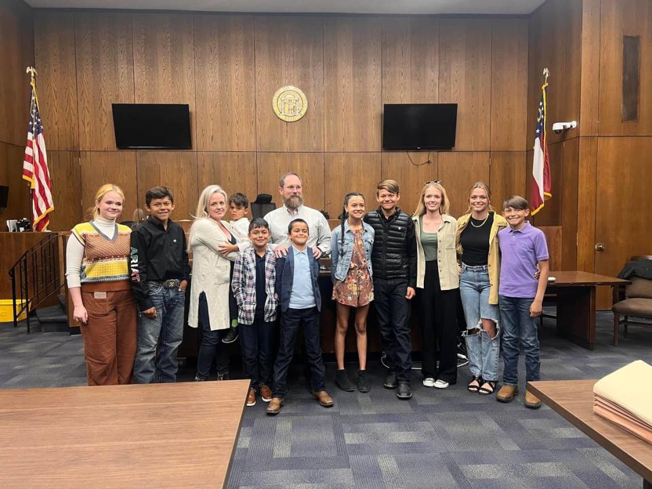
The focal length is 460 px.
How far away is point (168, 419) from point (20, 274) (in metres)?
6.66

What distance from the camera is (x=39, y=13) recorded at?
7.84m

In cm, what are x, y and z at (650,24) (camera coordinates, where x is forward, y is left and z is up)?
(685, -480, 325)

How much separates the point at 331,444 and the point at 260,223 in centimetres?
150

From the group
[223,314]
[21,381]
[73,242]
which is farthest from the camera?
[21,381]

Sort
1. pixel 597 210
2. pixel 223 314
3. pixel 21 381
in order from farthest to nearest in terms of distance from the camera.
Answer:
pixel 597 210
pixel 21 381
pixel 223 314

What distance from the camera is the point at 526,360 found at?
3.32 meters

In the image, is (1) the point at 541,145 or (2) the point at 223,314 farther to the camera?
(1) the point at 541,145

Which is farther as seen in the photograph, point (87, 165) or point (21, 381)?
point (87, 165)

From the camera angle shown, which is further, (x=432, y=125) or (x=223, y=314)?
(x=432, y=125)

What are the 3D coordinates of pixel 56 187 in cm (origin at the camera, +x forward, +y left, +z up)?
(805, 469, 99)

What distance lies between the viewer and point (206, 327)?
3338 mm

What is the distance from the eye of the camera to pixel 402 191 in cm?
837

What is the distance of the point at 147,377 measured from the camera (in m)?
3.09

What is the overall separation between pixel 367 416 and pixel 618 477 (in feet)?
4.76

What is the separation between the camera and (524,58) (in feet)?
27.0

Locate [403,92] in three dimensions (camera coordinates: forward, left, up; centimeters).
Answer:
(824, -137, 272)

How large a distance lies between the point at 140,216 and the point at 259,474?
5713 mm

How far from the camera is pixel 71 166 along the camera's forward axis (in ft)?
26.5

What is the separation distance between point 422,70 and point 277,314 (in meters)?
6.36

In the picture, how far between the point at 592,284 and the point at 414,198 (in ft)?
13.3

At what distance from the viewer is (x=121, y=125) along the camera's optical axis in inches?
311

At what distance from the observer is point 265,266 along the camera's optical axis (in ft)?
10.7
